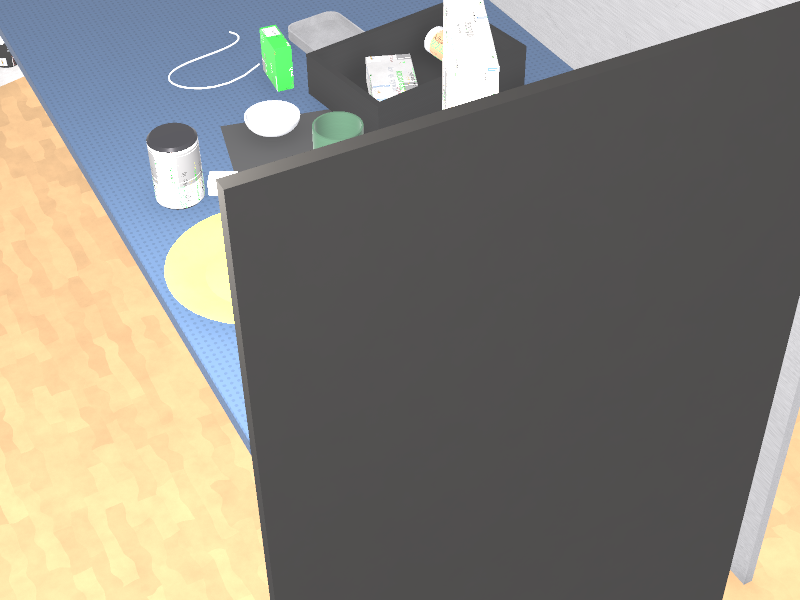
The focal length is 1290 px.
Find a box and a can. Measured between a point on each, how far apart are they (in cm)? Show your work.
Box: pixel (276, 58), depth ~ 212.1 cm
Can: pixel (176, 165), depth ~ 186.4 cm
Gap across the image ~ 23.5 cm
Depth gap = 212.1 - 186.4 = 25.7 cm
Straight-line distance = sqrt(gap across the image**2 + depth gap**2) = sqrt(23.5**2 + 25.7**2) = 34.8 cm
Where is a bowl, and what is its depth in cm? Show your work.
Pixel: (272, 118)
Opposite edges: (244, 118), (299, 118)
Span in the image = 299 - 244 = 55 px
Real span ~ 8.8 cm
Depth = focal length * real span / span in the image = 1290 * 8.8 / 55 = 206.4 cm
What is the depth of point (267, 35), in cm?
214.3
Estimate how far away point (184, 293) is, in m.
1.75
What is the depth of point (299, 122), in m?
2.09
